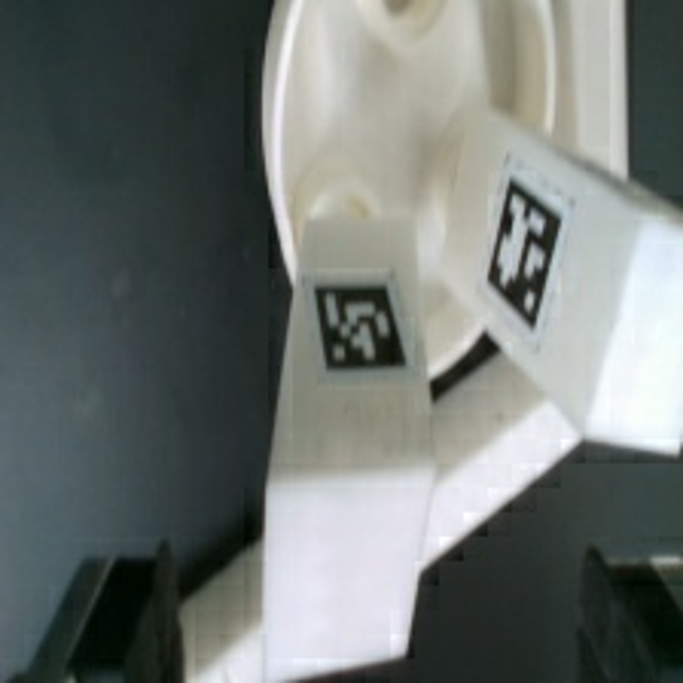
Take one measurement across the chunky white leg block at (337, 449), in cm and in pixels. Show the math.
Actual size: about 3.4 cm
Endpoints: (272, 449), (431, 449)
Apparent size = 431 - 272 = 159 px
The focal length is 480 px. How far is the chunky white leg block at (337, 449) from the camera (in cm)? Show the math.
Distance from the camera = focal length * actual size / apparent size = 480 * 3.4 / 159 = 10.3 cm
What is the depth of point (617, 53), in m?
0.17
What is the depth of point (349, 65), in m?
0.17
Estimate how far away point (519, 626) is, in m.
0.28
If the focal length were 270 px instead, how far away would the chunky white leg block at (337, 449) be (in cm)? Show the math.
Distance from the camera = focal length * actual size / apparent size = 270 * 3.4 / 159 = 5.8 cm
